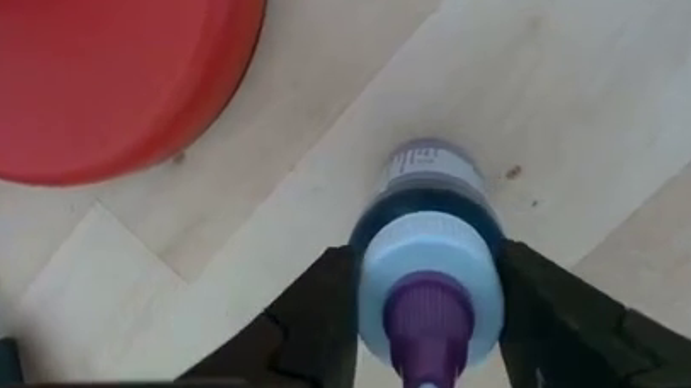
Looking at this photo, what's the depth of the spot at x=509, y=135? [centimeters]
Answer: 17.8 cm
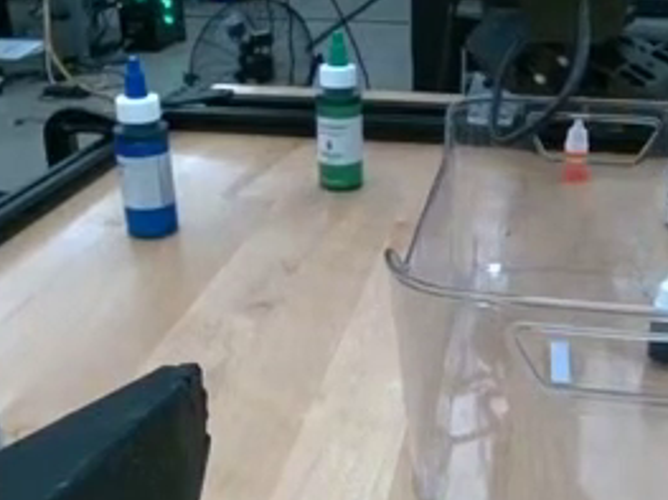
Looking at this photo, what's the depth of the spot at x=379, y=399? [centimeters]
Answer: 38.3 cm
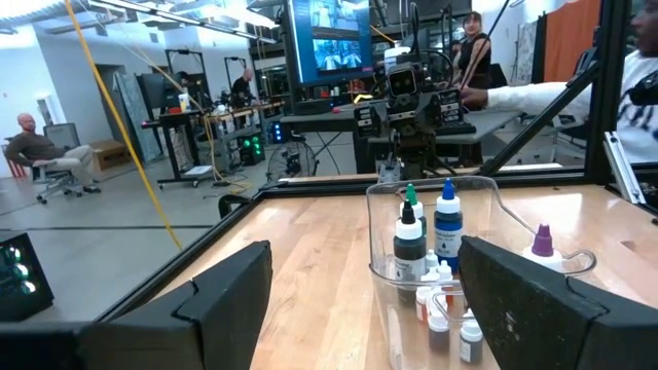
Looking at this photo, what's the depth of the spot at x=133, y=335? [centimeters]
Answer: 4.4 cm
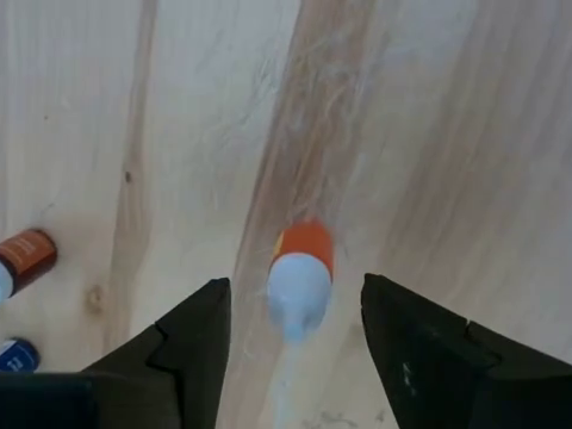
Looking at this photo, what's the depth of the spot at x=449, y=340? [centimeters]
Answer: 6.9 cm
